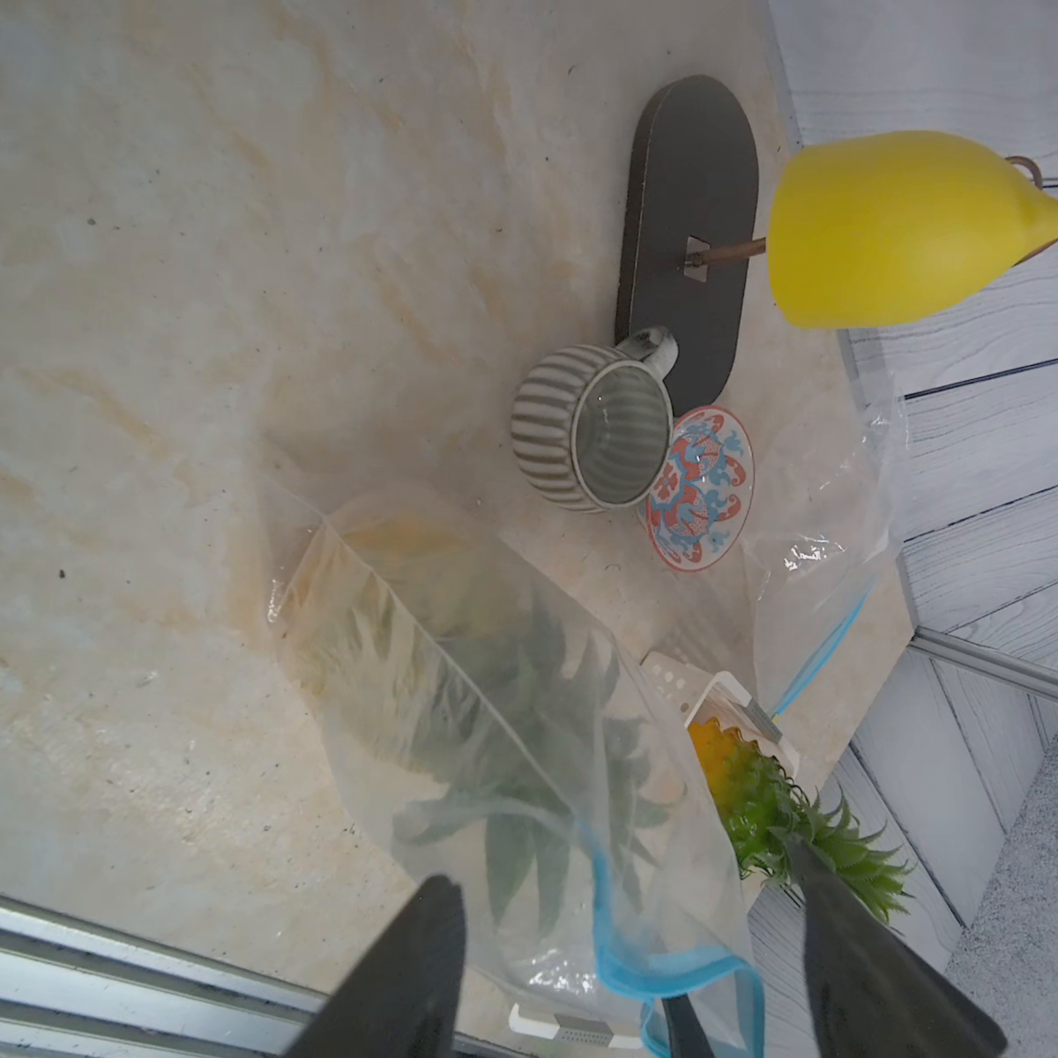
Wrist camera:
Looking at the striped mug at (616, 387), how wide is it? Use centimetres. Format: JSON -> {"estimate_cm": 11}
